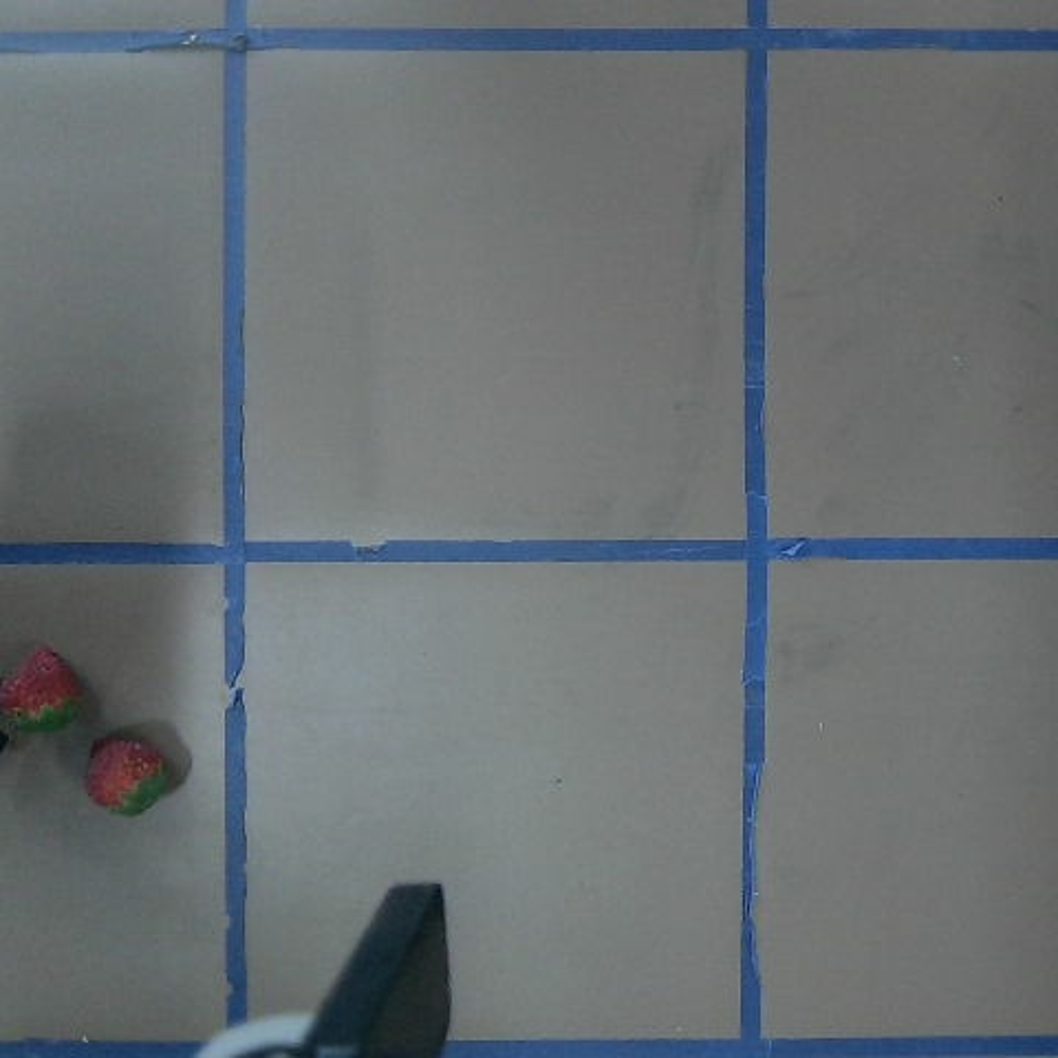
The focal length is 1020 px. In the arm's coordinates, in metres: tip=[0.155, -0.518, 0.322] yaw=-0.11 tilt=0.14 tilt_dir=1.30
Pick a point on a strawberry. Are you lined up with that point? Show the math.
Strawberry: at (40, 699)
Spot straight below the gripper: (692, 681)
Gap right in the picture ≈ -0.288 m
Gap up in the picture ≈ 0.002 m
Picture right, in the arm's axes = (cos(yaw), sin(yaw)) = (cos(-0.11), sin(-0.11)) = (0.994, -0.110)
Picture up, in the arm's axes = (-sin(yaw), cos(yaw)) = (0.110, 0.994)
Move = gap right × picture right + gap up × picture up = -0.288 × (0.994, -0.110) + 0.002 × (0.110, 0.994) = (-0.286, 0.034) m
Target = tip + move = (0.155, -0.518) + (-0.286, 0.034) = (-0.131, -0.484) m
Distance to move = √((-0.286)² + 0.034²) = 0.288 m
Lined up (within 0.02 m)? 0.288 ≥ 0.02, so no
